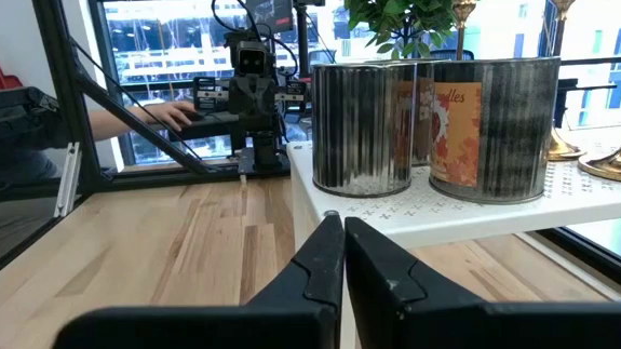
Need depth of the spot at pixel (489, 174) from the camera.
Roughly 21.7 cm.

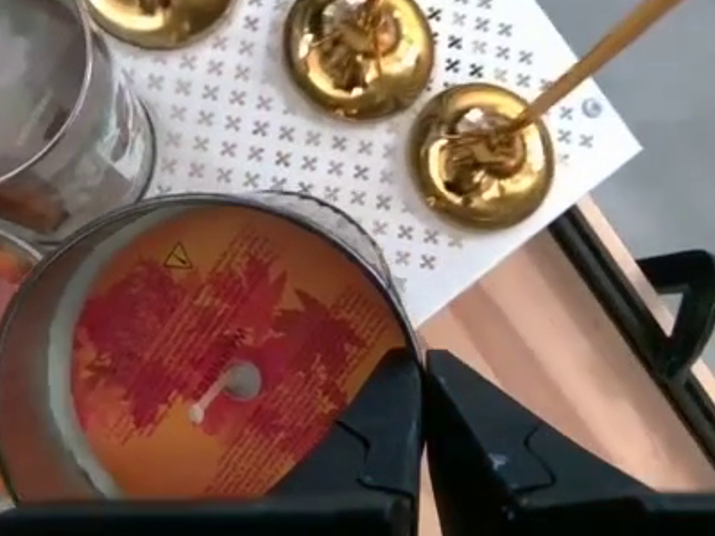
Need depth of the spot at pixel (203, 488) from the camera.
Roughly 12.2 cm.

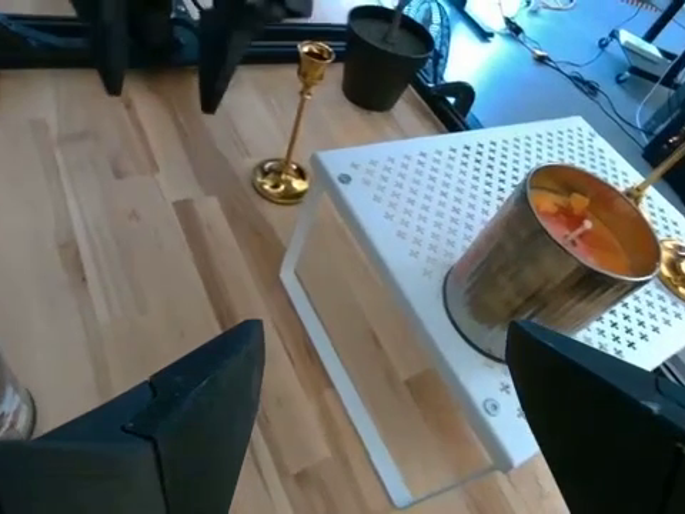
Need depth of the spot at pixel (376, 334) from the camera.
Roughly 43.7 cm.

